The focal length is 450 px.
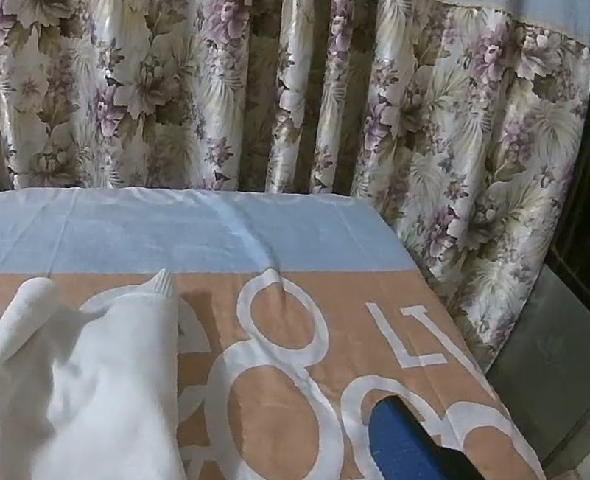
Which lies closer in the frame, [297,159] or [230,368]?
[230,368]

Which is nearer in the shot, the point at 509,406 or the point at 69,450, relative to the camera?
the point at 69,450

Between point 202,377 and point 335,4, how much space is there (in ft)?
2.34

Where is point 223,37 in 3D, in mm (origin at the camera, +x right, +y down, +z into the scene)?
(-112, -371, 768)

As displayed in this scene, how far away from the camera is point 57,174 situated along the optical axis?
2.984 feet

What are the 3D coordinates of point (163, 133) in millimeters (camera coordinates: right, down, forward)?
(-271, -230, 924)

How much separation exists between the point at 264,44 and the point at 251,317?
0.59m

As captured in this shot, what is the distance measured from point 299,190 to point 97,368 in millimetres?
708

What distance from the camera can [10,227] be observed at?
57.5 cm

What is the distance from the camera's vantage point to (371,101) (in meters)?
0.90

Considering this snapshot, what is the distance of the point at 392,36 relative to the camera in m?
0.82

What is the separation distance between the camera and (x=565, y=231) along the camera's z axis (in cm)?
93.4

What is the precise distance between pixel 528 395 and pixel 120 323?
1.03 metres

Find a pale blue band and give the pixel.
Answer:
(104, 238)

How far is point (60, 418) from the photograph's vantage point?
0.29m

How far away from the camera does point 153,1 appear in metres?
0.76

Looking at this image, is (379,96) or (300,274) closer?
(300,274)

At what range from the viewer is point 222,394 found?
1.316ft
